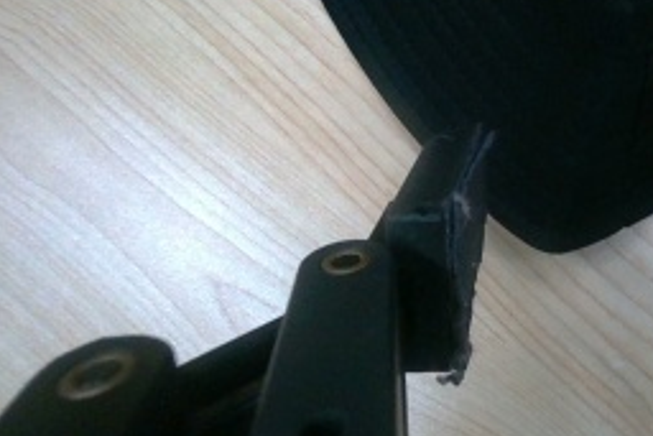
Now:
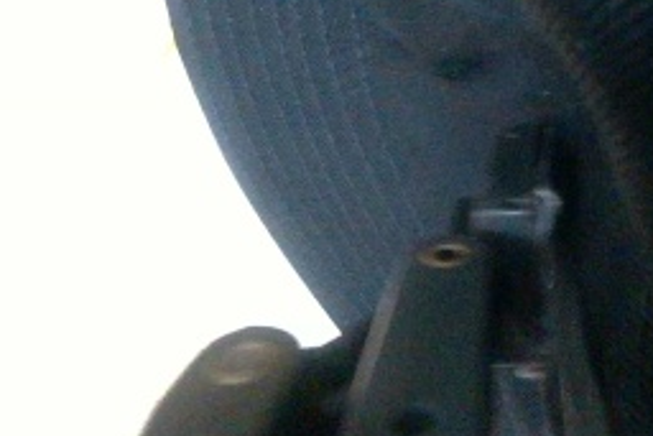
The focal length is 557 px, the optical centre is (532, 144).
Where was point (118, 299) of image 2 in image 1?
[207, 79]
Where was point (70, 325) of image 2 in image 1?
[158, 102]
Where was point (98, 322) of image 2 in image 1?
[184, 100]
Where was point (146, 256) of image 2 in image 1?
[239, 41]
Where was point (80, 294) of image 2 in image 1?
[173, 74]
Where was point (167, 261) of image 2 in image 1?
[257, 46]
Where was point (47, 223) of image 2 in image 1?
[156, 12]
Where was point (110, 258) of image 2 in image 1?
[206, 43]
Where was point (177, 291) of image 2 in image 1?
[262, 73]
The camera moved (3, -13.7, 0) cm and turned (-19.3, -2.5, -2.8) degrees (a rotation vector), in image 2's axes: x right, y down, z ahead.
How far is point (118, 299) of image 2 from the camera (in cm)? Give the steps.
Match in image 1: (207, 79)
Lens distortion: small
Corrected for the turn = (207, 79) rotated by (19.3, 2.5, 2.8) degrees = (215, -140)
Shift in y = -140 - 299 = -439 px
Pixels from centre = -140 - 144 = -284 px
Depth = (focal length * move down - pixels from centre * move ahead) / shift = (557 * (-13.7) - (-284) * 0) / (-439) = (-7630.9 - 0) / (-439) = -7630.9 / (-439) = 17.4 cm
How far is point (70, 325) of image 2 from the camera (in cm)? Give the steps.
Match in image 1: (158, 102)
Lens distortion: small
Corrected for the turn = (158, 102) rotated by (19.3, 2.5, 2.8) degrees = (167, -115)
Shift in y = -115 - 325 = -440 px
Pixels from centre = -115 - 144 = -259 px
Depth = (focal length * move down - pixels from centre * move ahead) / shift = (557 * (-13.7) - (-259) * 0) / (-440) = (-7630.9 - 0) / (-440) = -7630.9 / (-440) = 17.3 cm
